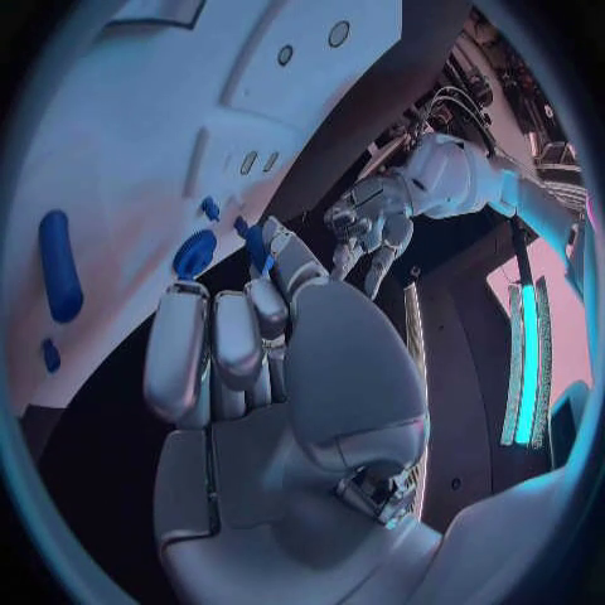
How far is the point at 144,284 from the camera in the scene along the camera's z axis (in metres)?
0.138

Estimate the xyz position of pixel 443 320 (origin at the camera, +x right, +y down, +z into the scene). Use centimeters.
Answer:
(185.0, 19.0, 170.3)

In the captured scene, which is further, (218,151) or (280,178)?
(280,178)

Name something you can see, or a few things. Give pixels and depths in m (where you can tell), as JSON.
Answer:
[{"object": "gear", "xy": [194, 252], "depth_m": 0.170}, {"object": "long blue cylinder", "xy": [59, 246]}]

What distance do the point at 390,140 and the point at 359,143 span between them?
45.00 inches

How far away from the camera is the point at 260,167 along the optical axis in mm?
155

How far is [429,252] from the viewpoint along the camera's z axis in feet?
6.876

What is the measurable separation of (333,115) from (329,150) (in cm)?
10.3

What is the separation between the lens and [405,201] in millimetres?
190

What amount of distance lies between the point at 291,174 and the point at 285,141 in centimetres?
10.2

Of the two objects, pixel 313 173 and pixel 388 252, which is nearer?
pixel 388 252

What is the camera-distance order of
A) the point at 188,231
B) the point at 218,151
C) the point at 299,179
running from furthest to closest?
1. the point at 299,179
2. the point at 188,231
3. the point at 218,151

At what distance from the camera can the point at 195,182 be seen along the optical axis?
10.4cm

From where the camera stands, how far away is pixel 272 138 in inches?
5.18

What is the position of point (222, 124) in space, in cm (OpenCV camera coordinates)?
(-5.0, -9.5, 8.3)

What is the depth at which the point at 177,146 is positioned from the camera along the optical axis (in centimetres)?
7.1

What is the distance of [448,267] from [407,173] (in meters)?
2.666

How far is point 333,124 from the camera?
0.191 meters
